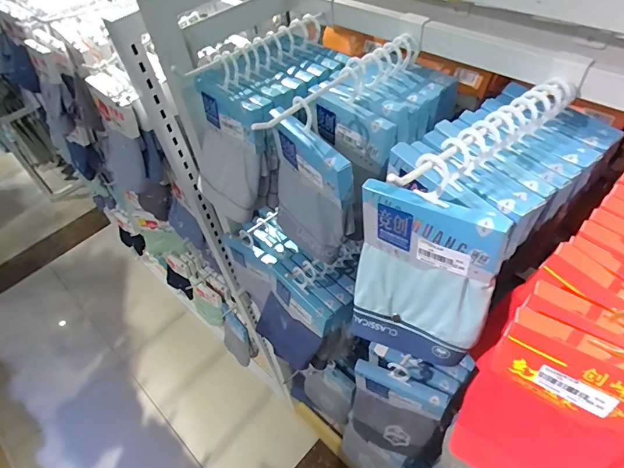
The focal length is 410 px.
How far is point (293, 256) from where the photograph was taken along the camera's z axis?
26.66 inches

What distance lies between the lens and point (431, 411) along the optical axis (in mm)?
550

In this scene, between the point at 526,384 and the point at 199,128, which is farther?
the point at 199,128

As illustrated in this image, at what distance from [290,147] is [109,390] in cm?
188.6

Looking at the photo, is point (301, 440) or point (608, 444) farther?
point (301, 440)

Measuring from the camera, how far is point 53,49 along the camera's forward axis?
87.3cm

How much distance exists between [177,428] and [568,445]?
1.687m

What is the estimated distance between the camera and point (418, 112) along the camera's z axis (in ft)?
1.494

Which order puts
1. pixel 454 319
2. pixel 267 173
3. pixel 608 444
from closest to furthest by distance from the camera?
pixel 608 444, pixel 454 319, pixel 267 173

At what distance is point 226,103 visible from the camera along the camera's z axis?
0.500 meters

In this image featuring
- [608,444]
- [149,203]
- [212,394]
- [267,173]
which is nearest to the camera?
[608,444]

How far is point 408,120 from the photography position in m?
0.446

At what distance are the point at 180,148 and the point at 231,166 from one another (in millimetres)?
207

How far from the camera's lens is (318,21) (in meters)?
0.568

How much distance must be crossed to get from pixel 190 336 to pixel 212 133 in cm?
155.9

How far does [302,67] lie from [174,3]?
175 millimetres

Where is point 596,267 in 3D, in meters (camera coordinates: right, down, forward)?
(0.201, 0.024, 0.290)

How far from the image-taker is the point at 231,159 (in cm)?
54.9

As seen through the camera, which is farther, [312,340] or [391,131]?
[312,340]

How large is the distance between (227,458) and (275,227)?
4.048 ft

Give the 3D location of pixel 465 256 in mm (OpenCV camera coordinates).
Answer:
(125, 18, 332)

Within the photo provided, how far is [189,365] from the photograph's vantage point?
186.1 cm

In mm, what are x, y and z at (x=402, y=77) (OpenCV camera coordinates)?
(109, -189, 494)
